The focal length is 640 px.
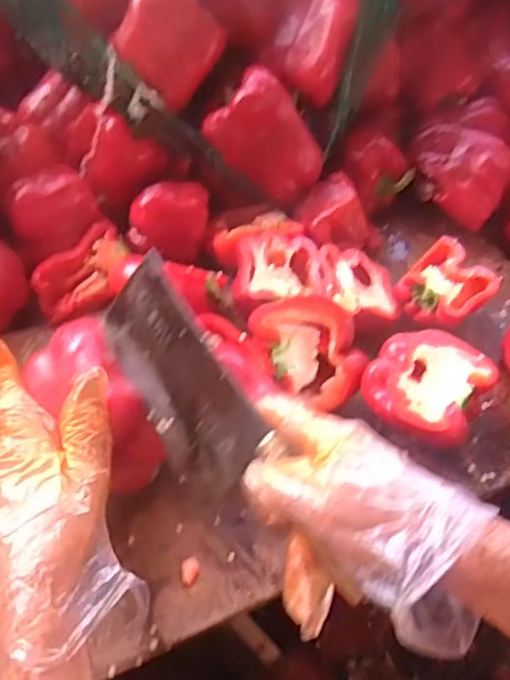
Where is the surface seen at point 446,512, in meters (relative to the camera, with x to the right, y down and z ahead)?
(0.088, 0.080, 0.285)

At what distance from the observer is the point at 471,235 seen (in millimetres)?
661

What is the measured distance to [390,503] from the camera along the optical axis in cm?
28.9

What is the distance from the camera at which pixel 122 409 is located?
42.5 cm

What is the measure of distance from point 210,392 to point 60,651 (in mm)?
162

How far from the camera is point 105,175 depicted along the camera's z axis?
1.994ft

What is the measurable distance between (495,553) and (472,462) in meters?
0.233

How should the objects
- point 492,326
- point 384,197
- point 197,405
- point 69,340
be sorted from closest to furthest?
point 197,405, point 69,340, point 492,326, point 384,197

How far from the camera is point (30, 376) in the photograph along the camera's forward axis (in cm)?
44.2

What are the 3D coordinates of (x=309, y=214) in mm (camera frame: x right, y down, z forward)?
(53, -116, 626)

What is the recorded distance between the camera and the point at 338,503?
293 mm

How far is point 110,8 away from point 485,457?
1.665 feet

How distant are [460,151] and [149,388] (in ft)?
1.360

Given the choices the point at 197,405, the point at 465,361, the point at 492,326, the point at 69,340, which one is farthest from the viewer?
the point at 492,326

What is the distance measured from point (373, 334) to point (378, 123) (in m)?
0.286

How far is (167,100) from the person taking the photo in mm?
595

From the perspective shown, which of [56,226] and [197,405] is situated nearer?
[197,405]

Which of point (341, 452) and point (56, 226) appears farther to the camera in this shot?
point (56, 226)

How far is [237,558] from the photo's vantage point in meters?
0.439

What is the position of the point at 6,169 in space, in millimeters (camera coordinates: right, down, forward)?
(-237, -159, 650)

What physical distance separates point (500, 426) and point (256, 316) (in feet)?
0.737

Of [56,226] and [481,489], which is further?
[56,226]

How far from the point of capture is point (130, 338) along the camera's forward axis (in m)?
0.432
